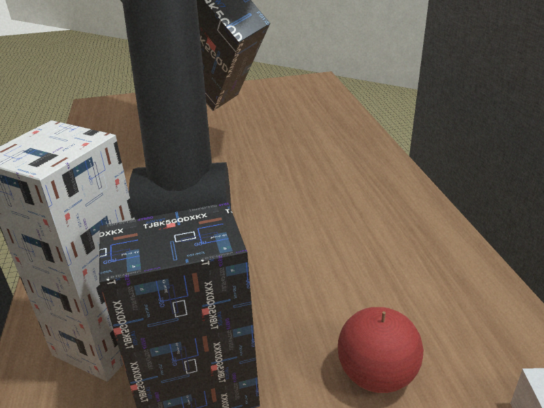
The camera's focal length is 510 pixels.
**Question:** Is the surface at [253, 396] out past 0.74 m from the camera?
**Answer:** no

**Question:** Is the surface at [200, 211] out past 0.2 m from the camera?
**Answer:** yes

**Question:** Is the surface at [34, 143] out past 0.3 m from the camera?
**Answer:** yes

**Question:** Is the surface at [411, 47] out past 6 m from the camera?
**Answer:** no

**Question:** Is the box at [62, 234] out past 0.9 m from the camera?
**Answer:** no

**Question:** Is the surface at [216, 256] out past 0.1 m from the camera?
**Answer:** yes

